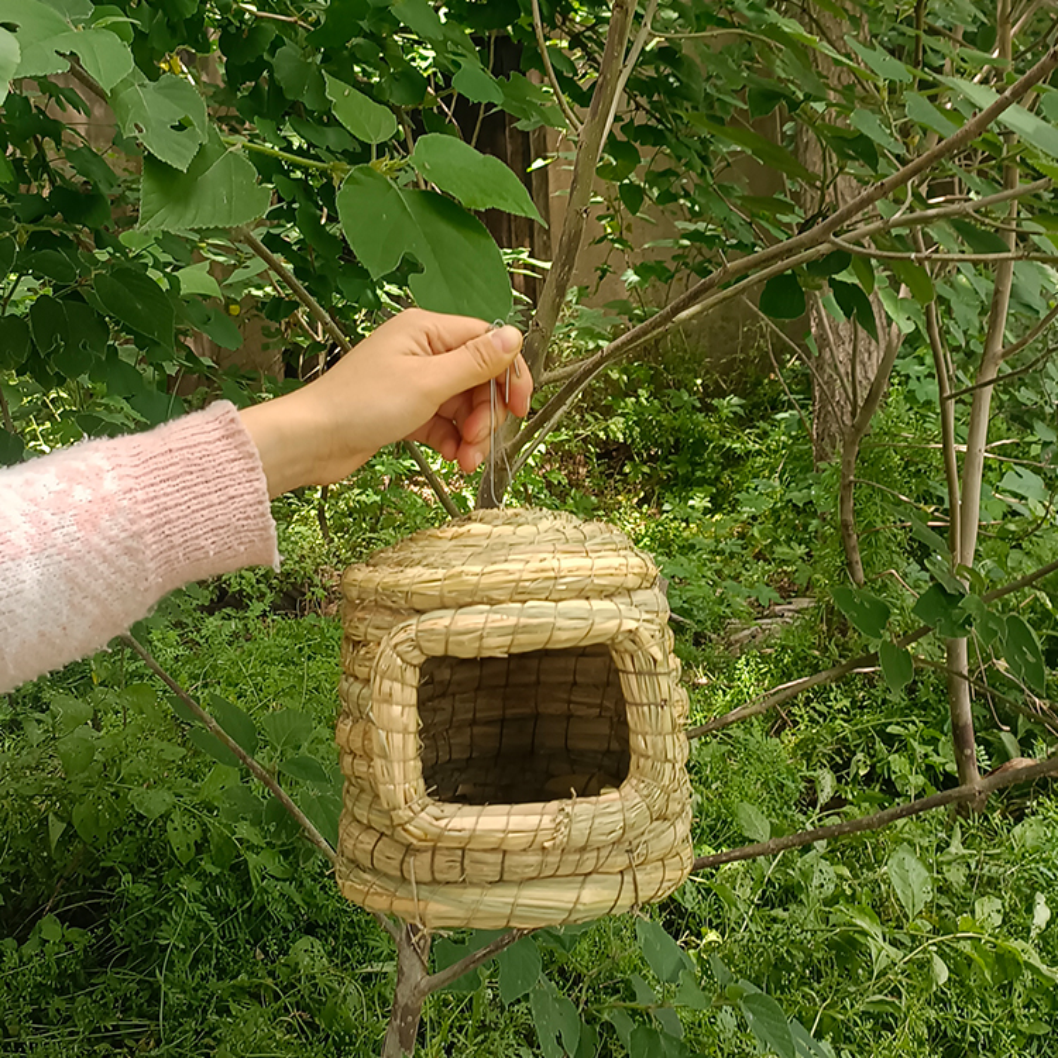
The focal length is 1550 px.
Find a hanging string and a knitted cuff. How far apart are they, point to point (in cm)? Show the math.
Hanging string: at (495, 428), depth ≈ 89.3 cm
Knitted cuff: at (198, 498), depth ≈ 73.7 cm
Offset across the image ≈ 14.5 cm
Depth offset = 89.3 - 73.7 = 15.6 cm
Straight-line distance = √(offset across the image² + depth offset²) = √(14.5² + 15.6²) = 21.3 cm
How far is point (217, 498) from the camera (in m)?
0.742
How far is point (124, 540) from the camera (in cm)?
71.3
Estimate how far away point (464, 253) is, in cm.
64.1
